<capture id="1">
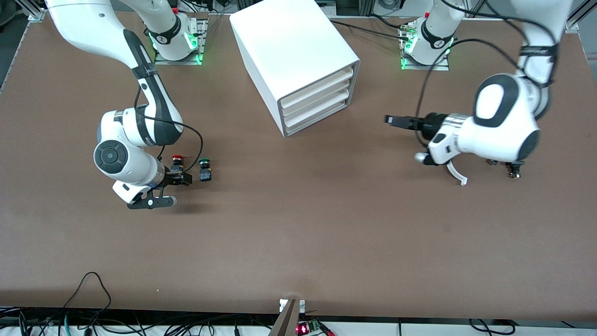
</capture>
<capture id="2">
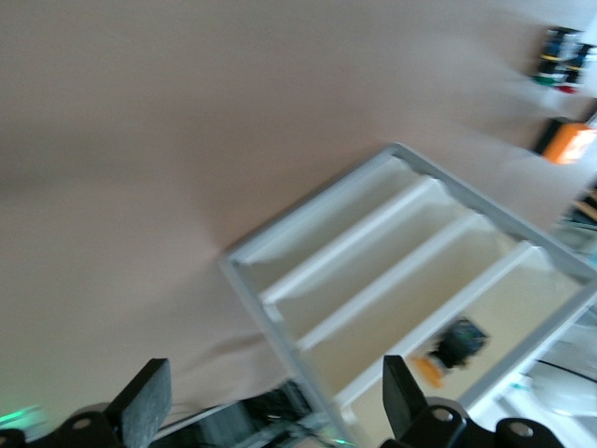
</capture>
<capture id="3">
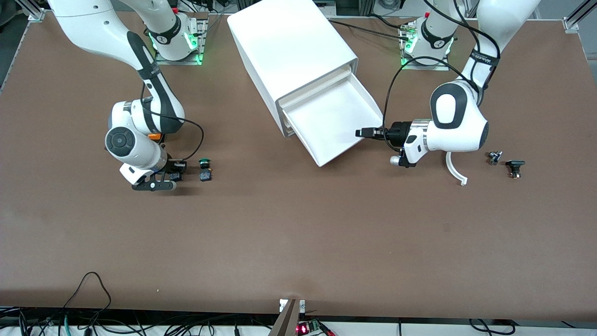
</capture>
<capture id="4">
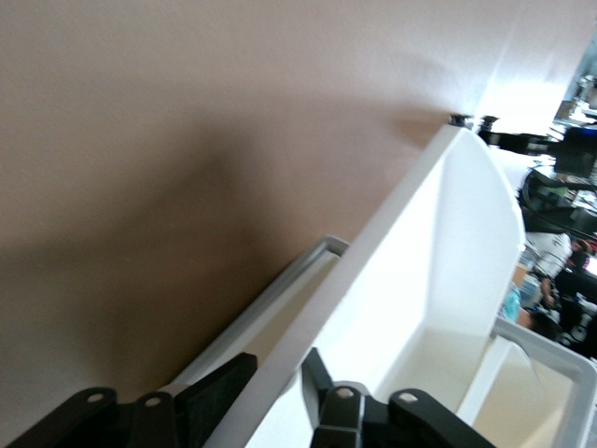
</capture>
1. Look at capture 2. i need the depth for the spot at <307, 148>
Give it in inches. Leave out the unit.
16.6
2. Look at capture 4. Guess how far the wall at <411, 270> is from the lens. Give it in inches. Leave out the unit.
11.0
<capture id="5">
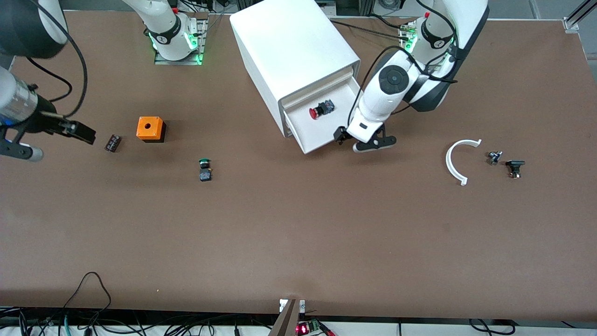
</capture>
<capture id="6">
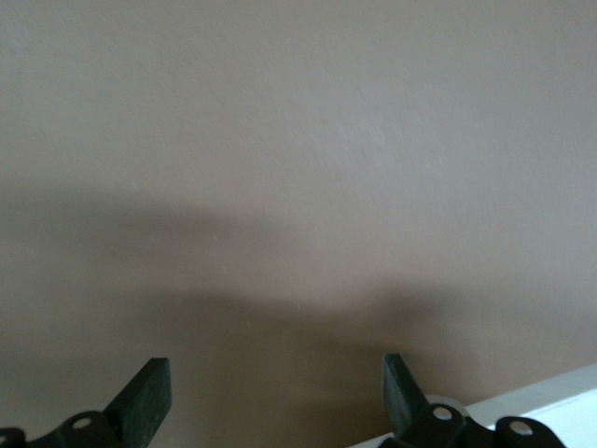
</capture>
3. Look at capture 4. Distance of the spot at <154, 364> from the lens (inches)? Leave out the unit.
12.7
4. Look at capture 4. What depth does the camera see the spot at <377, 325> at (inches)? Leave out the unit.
10.6
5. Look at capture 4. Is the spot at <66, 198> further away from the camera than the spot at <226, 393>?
yes
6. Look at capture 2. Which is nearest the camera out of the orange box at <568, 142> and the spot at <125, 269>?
spot at <125, 269>
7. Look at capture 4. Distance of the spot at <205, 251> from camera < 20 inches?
yes
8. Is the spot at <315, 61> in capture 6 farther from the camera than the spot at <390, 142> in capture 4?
no
